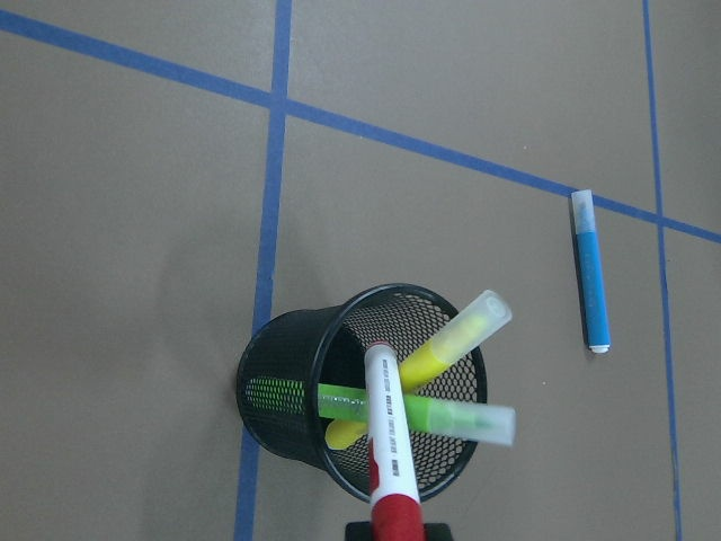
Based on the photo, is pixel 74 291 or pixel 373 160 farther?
pixel 373 160

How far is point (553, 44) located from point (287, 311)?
0.345m

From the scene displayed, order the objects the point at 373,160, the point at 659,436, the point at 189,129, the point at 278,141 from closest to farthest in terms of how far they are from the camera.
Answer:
1. the point at 189,129
2. the point at 278,141
3. the point at 373,160
4. the point at 659,436

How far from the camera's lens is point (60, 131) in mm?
249

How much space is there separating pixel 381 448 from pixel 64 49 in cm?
24.1

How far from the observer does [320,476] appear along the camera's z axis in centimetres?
29.2

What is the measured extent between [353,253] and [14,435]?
194 mm

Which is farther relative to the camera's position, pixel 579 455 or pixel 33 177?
pixel 579 455

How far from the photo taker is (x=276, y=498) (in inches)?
10.93

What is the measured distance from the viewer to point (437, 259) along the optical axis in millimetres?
357

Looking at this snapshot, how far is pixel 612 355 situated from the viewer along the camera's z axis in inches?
17.36

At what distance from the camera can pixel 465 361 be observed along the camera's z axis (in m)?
0.247

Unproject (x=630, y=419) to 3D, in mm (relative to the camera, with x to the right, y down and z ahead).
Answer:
(228, 124, 441)

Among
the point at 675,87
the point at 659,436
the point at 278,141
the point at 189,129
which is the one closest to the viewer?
the point at 189,129

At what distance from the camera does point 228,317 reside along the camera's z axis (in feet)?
0.913

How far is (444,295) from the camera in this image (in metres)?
0.356

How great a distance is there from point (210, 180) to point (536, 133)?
0.276 metres

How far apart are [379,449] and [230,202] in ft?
0.562

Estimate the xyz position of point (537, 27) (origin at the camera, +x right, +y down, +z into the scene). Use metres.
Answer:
(0.152, -0.211, 0.449)

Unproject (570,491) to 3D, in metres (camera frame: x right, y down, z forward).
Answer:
(0.158, 0.165, 0.393)

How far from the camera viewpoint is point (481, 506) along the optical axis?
347mm

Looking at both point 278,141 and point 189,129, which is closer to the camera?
point 189,129

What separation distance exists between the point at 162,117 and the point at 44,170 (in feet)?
0.209
